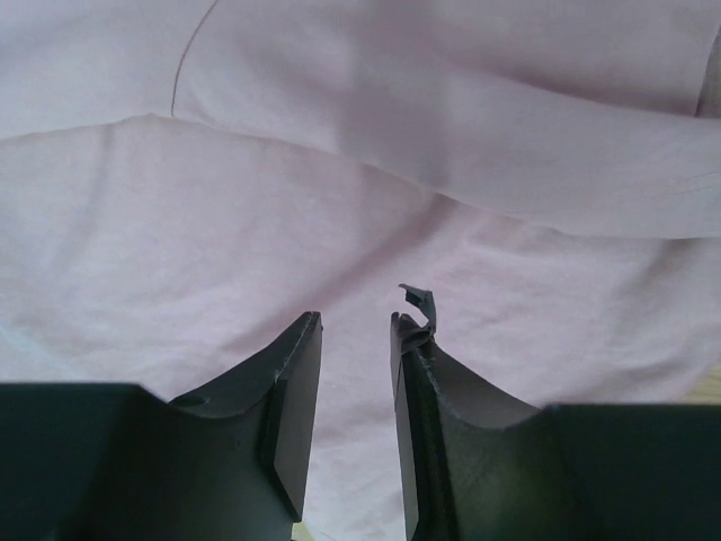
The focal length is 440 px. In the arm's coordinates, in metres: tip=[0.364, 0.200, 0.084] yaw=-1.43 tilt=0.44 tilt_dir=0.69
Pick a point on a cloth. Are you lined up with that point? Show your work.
Cloth: pixel (166, 239)
Where the gripper would land: (390, 241)
Error right in the image ≈ -0.121 m
Error up in the image ≈ -0.012 m
Image right, in the arm's axes = (cos(yaw), sin(yaw)) = (cos(-1.43), sin(-1.43)) = (0.140, -0.990)
Image up, in the arm's axes = (-sin(yaw), cos(yaw)) = (0.990, 0.140)
Move = error right × image right + error up × image up = -0.121 × (0.140, -0.990) + (-0.012) × (0.990, 0.140) = (-0.029, 0.118) m
New position = tip + move = (0.364, 0.200) + (-0.029, 0.118) = (0.335, 0.318) m
Distance to move = √((-0.029)² + 0.118²) = 0.122 m
Lined up (within 0.02 m)? 0.122 ≥ 0.02, so no
